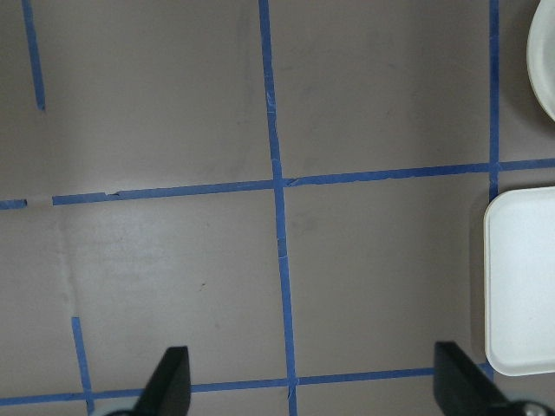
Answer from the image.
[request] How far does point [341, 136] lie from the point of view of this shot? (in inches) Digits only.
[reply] 17
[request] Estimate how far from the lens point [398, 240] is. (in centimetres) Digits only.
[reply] 46
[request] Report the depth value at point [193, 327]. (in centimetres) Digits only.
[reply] 47
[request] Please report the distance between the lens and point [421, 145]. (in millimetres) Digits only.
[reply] 439
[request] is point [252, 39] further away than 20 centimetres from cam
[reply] yes
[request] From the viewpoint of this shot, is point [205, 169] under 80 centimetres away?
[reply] yes
